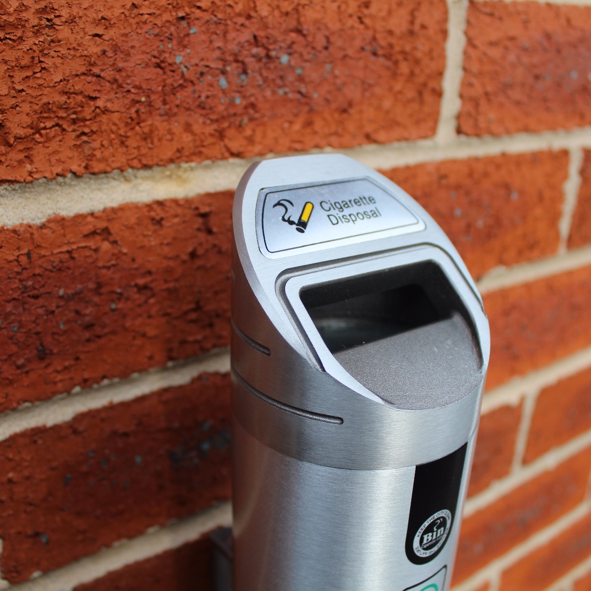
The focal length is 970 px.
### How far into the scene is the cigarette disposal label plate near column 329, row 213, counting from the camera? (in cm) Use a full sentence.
From the viewpoint of this photo, the cigarette disposal label plate near column 329, row 213 is 35.1 centimeters away.

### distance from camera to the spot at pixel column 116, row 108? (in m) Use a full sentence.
The spot at pixel column 116, row 108 lies at roughly 0.376 meters from the camera.

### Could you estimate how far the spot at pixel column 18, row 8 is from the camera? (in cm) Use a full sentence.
The z-distance from the camera to the spot at pixel column 18, row 8 is 34.8 centimeters.

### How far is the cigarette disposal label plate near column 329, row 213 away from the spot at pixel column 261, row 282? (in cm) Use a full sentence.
distance from the cigarette disposal label plate near column 329, row 213 to the spot at pixel column 261, row 282 is roughly 4.4 centimeters

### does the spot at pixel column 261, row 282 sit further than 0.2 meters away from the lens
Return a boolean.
true

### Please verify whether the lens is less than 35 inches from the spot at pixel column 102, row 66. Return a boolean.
true

